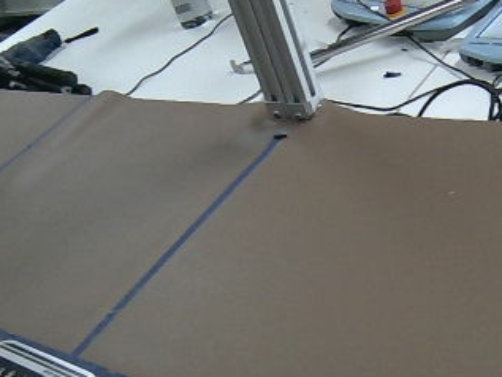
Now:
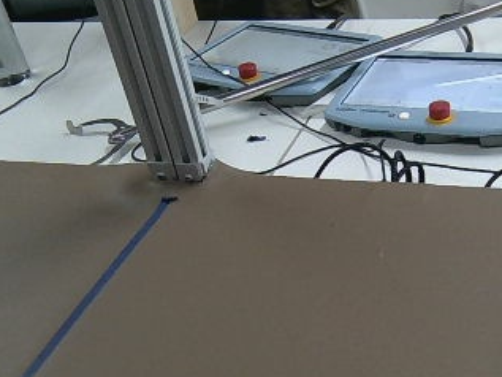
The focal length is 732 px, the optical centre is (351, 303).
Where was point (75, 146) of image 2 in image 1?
[235, 84]
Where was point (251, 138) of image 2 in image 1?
[387, 74]
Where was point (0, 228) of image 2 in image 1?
[145, 161]
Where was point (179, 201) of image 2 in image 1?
[288, 138]
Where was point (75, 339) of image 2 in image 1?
[178, 259]
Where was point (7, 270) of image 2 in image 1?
[142, 197]
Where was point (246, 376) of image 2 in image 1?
[301, 299]
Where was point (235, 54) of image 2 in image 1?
out of view
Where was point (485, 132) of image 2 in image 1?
out of view
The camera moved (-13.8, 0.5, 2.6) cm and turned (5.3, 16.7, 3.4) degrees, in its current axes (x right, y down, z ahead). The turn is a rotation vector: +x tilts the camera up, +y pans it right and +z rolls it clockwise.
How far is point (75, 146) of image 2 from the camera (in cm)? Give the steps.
Same point in image 1: (235, 84)
Lens distortion: small
With the camera's turn undone = (235, 84) rotated by (-5.3, -16.7, -3.4) degrees = (-8, 153)
Shift in x = -8 − 75 = -83 px
Pixels from centre = -8 − 351 = -359 px
Depth = (focal length × move right − pixels from centre × move ahead) / shift = (732 × (-13.8) − (-359) × 2.6) / (-83) = (-10101.6 − (-933.4)) / (-83) = -9168.2 / (-83) = 110.5 cm
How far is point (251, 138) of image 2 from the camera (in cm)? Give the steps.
Same point in image 1: (387, 74)
Lens distortion: small
With the camera's turn undone = (387, 74) rotated by (-5.3, -16.7, -3.4) degrees = (160, 146)
Shift in x = 160 − 251 = -91 px
Pixels from centre = 160 − 351 = -191 px
Depth = (focal length × move right − pixels from centre × move ahead) / shift = (732 × (-13.8) − (-191) × 2.6) / (-91) = (-10101.6 − (-496.6)) / (-91) = -9605 / (-91) = 105.5 cm
